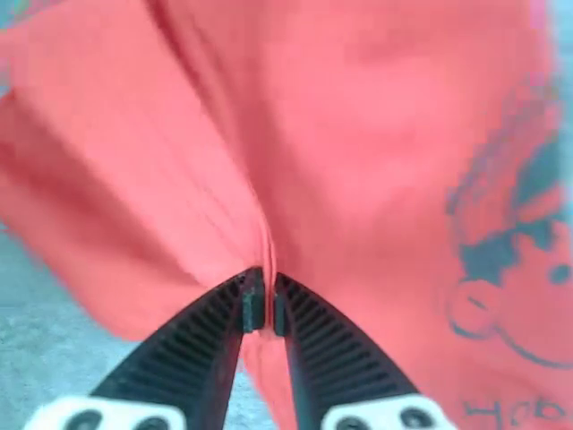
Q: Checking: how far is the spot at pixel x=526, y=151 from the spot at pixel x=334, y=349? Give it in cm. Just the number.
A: 10.4
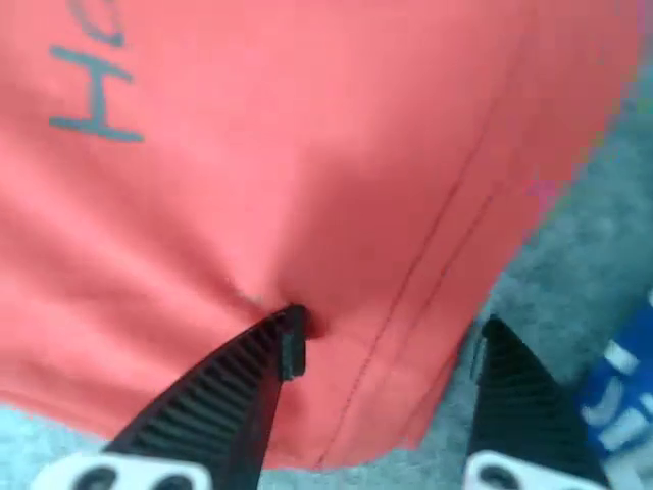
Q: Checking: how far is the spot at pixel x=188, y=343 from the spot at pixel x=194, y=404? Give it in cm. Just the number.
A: 4.3
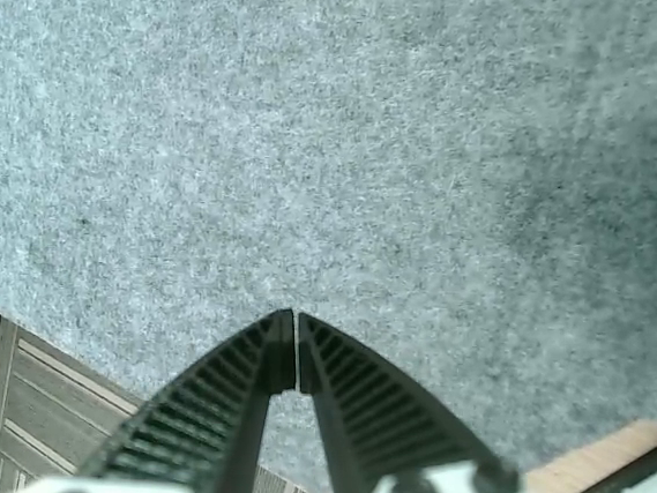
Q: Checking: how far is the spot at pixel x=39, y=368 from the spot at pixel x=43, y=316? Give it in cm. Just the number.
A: 114.2
